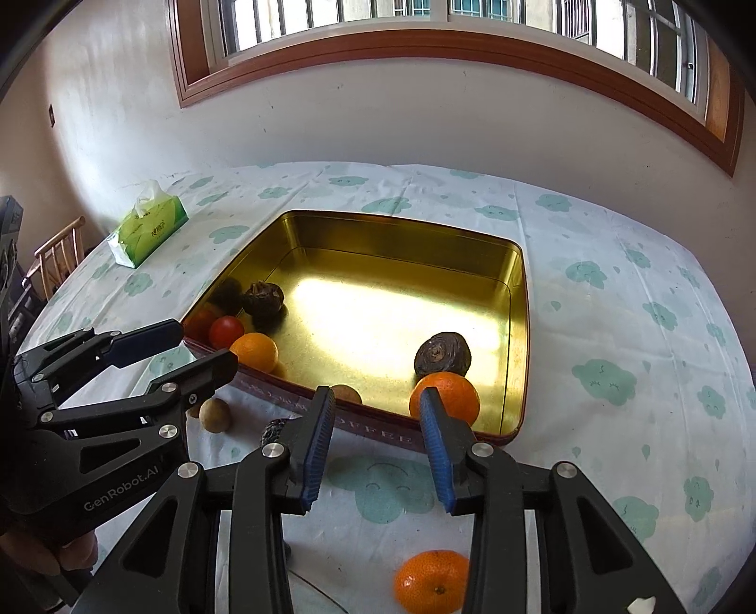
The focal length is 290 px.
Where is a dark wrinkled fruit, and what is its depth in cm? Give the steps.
Position in the image: (447, 350)
Edges: (416, 355), (471, 354)
Span in the image = sqrt((471 - 416)^2 + (355 - 354)^2) = 55 px
Actual span ≈ 3.7 cm
Depth = focal length * actual span / span in the image = 290 * 3.7 / 55 = 19.5 cm
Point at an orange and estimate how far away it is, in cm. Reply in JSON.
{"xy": [460, 397], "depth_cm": 15.1}
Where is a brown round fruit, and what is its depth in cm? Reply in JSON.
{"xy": [347, 391], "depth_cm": 17.8}
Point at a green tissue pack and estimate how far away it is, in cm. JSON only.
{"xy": [158, 214], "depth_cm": 35.0}
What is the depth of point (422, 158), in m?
0.562
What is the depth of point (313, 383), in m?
0.206
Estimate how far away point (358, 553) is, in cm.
12.8
